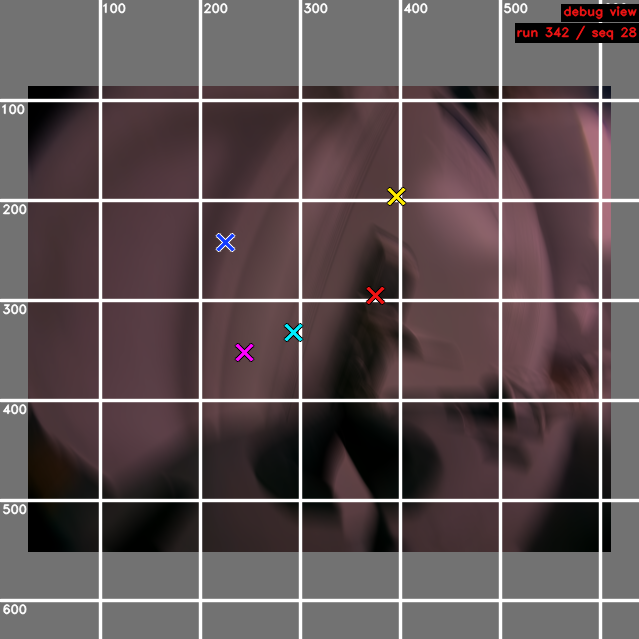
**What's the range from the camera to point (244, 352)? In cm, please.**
16.8

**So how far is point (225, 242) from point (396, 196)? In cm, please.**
24.4

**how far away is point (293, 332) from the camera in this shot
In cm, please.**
18.8

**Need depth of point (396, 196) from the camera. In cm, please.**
18.5

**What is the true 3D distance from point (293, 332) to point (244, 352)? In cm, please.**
6.2

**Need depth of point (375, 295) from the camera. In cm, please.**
19.0

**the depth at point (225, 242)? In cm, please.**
14.1

